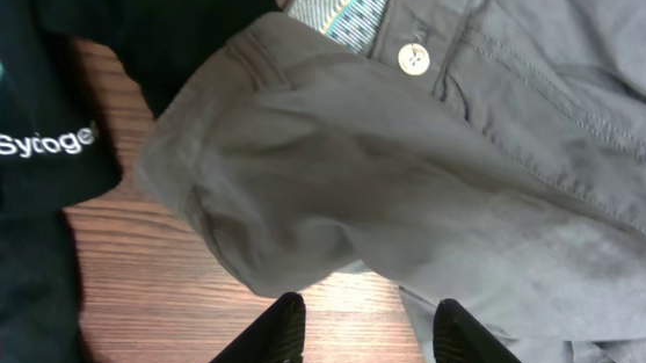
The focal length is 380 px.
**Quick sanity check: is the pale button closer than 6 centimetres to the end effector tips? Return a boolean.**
false

